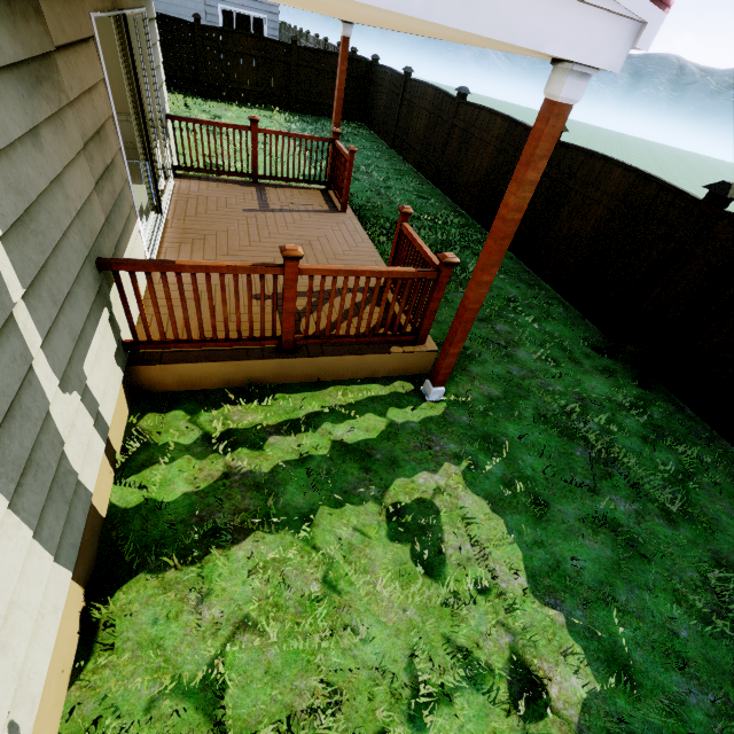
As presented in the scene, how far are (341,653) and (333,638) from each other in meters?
0.11

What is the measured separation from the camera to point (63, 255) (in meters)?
2.11

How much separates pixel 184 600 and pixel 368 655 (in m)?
1.18

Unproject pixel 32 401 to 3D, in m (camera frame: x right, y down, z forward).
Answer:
(-1.55, 0.16, 1.70)

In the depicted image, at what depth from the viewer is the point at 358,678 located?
2.14m

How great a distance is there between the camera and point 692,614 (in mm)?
2773

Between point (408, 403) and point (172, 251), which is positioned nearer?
point (408, 403)

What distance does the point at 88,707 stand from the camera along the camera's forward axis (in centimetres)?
187

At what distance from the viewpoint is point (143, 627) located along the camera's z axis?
2133mm

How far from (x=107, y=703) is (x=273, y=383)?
95.6 inches

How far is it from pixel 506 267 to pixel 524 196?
4665 millimetres

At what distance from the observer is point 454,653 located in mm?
2318

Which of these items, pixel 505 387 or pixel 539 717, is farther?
pixel 505 387

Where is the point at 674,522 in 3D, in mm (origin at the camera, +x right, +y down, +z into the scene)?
(2822, 1424, 3363)

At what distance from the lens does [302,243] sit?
17.5 ft

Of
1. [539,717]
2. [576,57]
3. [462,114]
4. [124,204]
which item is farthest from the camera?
[462,114]

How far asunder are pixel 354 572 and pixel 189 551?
113cm

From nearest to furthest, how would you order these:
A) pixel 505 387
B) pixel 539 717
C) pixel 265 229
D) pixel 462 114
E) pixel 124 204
pixel 539 717
pixel 124 204
pixel 505 387
pixel 265 229
pixel 462 114

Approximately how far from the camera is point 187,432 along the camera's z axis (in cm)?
312

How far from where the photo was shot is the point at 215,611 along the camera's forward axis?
2.19m

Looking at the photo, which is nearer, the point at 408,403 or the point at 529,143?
the point at 529,143

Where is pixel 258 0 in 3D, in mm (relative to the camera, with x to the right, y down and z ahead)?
(-4642, -15694, 15719)

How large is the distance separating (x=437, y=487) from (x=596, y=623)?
140cm
